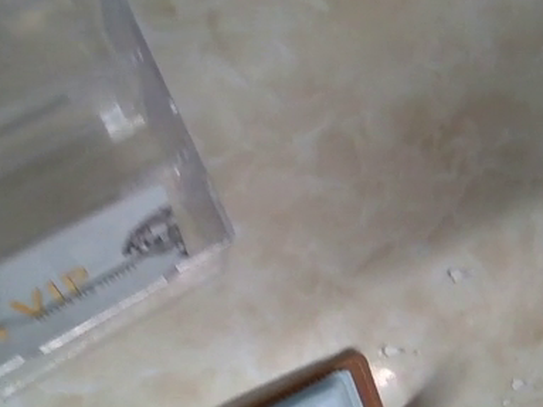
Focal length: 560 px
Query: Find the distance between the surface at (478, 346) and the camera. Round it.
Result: 11 in.
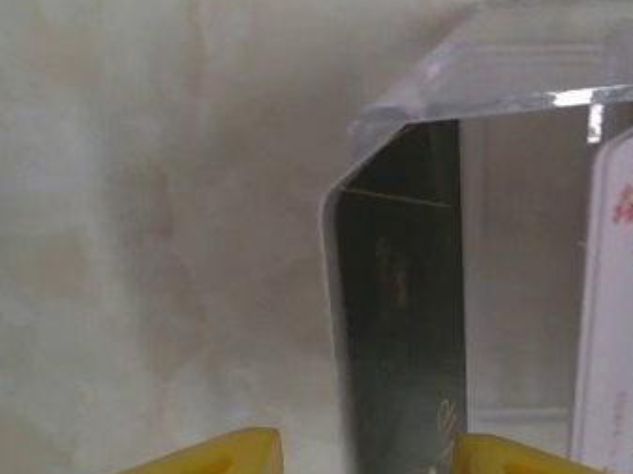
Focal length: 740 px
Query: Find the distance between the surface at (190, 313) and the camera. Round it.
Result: 7 in.
